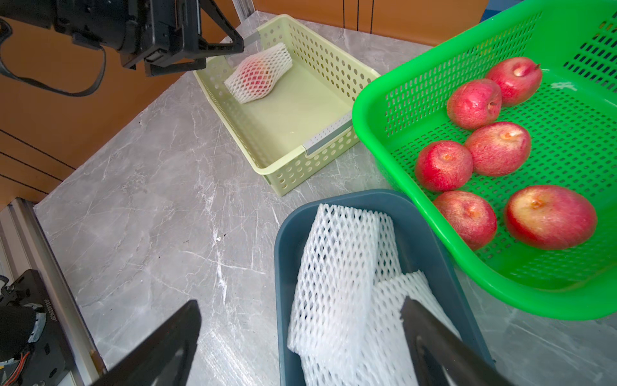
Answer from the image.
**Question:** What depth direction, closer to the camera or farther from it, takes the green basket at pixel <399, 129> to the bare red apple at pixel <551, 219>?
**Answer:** closer

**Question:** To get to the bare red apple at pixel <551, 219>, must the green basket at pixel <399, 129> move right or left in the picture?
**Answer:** right

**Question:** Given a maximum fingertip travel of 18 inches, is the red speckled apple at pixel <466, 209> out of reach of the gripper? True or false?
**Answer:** false

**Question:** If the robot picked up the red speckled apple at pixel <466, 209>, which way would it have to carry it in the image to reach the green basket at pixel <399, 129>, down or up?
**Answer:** up

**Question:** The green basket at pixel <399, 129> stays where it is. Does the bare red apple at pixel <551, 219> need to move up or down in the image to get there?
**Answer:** up

